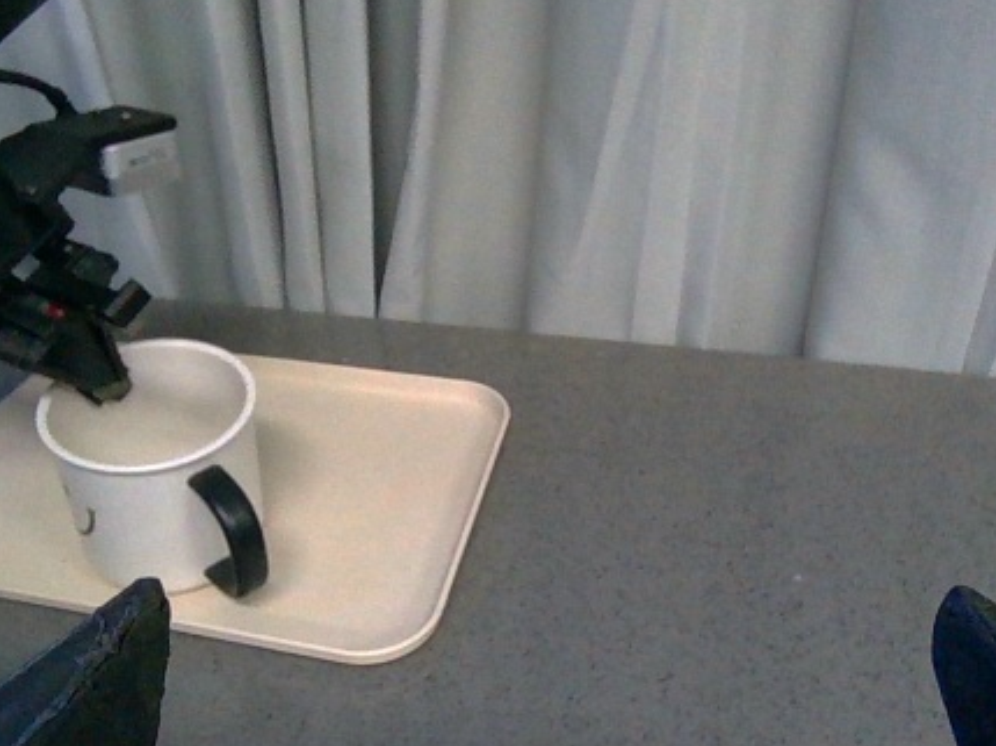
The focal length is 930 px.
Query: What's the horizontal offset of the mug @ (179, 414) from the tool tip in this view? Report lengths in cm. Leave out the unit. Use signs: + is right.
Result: -15.8
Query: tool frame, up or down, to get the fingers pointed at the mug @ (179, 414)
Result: down
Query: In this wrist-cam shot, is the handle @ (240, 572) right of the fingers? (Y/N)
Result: N
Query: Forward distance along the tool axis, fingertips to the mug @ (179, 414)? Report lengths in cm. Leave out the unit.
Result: 32.3
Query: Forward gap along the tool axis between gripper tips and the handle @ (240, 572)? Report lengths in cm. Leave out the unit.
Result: 23.8
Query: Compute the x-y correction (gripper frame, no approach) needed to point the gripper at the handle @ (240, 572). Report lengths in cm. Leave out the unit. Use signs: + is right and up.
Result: (-11.3, -19.7)
